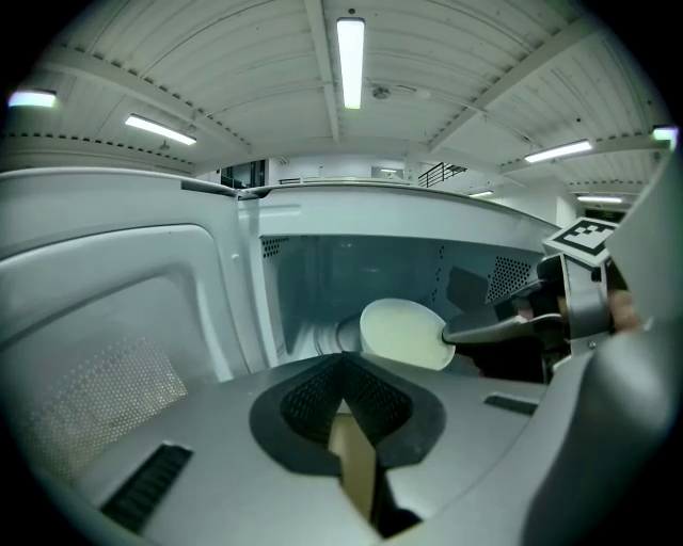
is the camera less than 0.2 meters away from the bowl at pixel <402, 333>
A. Yes
B. No
A
Tell me the distance from the viewpoint to point <404, 143>.
A. 1.245 meters
B. 2.614 meters
B
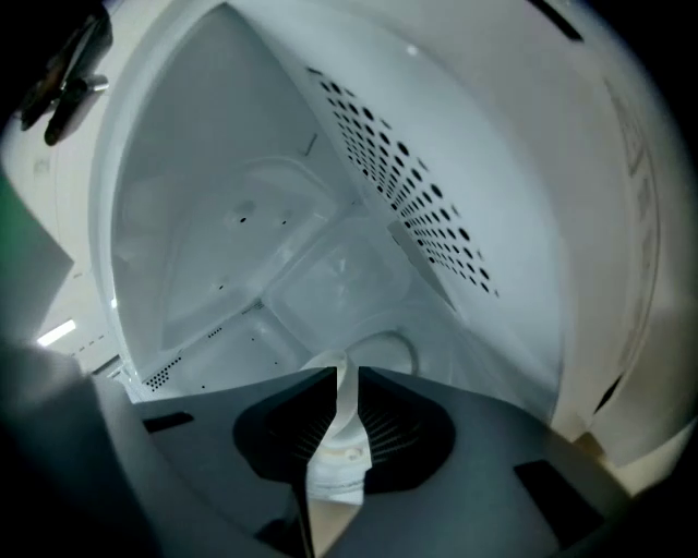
is the camera less than 0.1 meters away from point <223, 356>
A. No
B. Yes
A
Tell me the distance from the viewpoint to point <309, 266>.
A. 0.162 meters
B. 0.303 meters
B
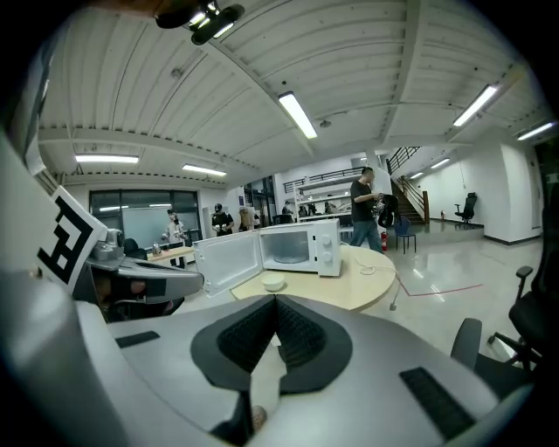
is the camera less than 0.2 meters away from the bowl at pixel <274, 284>
A. Yes
B. No
B
Tell me the distance from the viewpoint to point <254, 168>.
A. 1.547 meters
B. 2.501 meters
C. 6.538 meters
D. 4.044 meters
D
